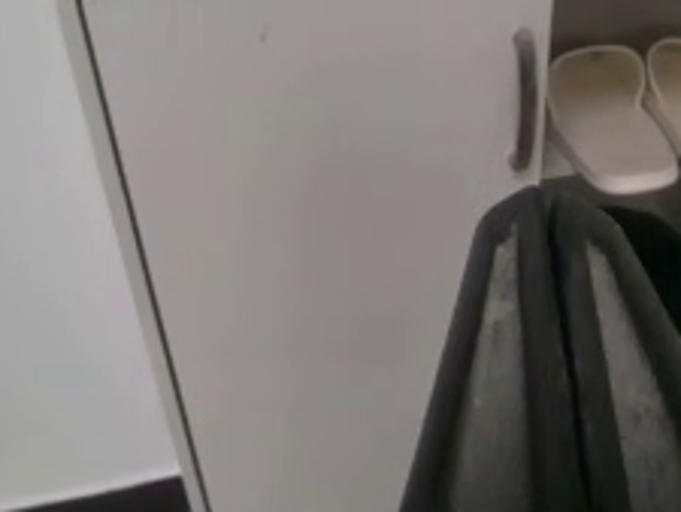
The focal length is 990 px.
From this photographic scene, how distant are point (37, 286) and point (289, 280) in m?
0.387

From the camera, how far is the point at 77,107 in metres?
0.809

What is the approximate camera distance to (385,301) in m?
0.633

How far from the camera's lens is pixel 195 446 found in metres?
0.670

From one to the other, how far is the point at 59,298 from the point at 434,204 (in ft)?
1.503

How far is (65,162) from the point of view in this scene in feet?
2.760

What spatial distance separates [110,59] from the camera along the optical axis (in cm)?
49.0

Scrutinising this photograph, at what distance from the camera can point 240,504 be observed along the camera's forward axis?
28.58 inches

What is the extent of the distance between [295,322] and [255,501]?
0.570 feet

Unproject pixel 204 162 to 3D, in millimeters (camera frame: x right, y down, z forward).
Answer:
(-70, -49, 538)

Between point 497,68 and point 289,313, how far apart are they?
19.8cm

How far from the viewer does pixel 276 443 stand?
693 millimetres

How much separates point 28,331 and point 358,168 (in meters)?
0.493

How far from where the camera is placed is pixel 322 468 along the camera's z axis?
723 millimetres

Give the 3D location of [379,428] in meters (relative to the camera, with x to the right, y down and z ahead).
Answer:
(0.029, 0.124, 0.711)

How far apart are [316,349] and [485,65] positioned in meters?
0.219

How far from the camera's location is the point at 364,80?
52.8 centimetres

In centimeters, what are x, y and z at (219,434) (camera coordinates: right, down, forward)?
(-7.9, 11.9, 67.3)
